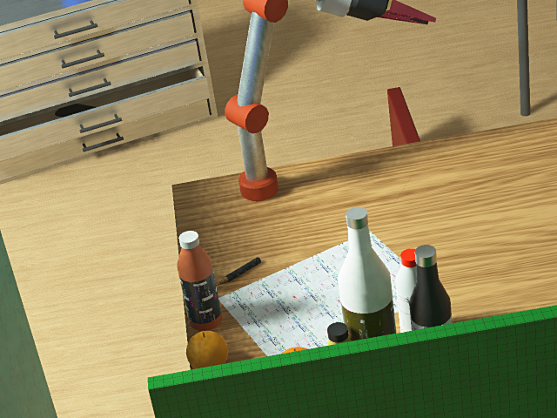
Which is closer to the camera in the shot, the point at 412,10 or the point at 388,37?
the point at 412,10

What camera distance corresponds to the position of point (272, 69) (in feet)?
14.383

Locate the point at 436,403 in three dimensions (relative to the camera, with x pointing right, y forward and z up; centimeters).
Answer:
(18.1, 160.1, -22.3)

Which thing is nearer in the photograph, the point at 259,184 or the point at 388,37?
the point at 259,184

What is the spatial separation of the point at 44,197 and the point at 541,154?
1.832m

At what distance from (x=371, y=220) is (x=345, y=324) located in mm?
422

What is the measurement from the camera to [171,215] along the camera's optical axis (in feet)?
12.511

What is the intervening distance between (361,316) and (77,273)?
5.797 ft

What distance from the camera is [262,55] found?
7.868 feet

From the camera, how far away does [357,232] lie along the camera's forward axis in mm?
1953

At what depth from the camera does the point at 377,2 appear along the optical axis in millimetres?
2589

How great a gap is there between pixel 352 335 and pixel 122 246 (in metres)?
1.763

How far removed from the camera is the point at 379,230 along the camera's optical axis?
241.2cm

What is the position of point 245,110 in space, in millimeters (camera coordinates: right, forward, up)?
(-57, 2423, 171)

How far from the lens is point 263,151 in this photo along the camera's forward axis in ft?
8.181

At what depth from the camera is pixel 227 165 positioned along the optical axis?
3979 mm

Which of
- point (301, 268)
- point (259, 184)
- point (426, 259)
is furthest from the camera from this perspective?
point (259, 184)
